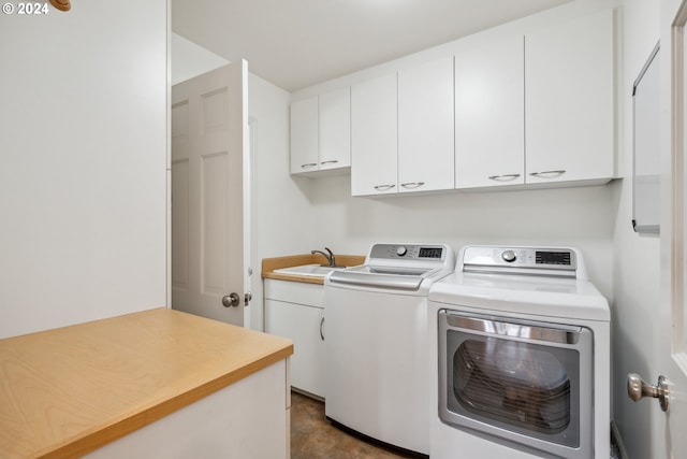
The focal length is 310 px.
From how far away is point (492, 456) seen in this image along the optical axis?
4.54 feet

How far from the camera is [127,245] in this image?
45.7 inches

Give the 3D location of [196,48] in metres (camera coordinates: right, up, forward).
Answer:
(-1.00, 1.23, 2.14)

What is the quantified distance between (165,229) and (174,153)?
731mm

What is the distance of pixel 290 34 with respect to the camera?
2.04 metres

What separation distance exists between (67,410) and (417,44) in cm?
251

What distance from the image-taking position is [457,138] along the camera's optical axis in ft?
6.38

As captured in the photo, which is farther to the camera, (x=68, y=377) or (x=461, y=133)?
(x=461, y=133)

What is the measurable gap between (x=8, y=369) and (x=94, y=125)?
768 millimetres

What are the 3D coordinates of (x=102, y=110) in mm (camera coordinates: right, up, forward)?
(-837, 414, 1090)

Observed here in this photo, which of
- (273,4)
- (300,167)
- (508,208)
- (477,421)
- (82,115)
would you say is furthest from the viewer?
(300,167)

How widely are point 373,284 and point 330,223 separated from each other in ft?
3.97

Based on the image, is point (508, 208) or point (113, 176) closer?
point (113, 176)

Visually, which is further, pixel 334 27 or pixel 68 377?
pixel 334 27

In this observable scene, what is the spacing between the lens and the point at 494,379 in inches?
55.5

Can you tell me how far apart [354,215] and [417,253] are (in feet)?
2.32

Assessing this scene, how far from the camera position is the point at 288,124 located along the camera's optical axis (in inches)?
110

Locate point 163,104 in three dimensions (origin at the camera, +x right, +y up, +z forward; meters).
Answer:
(-0.73, 0.51, 1.28)

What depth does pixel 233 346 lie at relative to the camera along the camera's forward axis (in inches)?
32.8

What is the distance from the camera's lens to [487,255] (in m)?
1.94

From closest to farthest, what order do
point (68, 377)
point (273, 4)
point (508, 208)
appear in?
point (68, 377) < point (273, 4) < point (508, 208)

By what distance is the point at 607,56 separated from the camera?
155 centimetres

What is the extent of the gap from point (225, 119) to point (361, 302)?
1199 millimetres
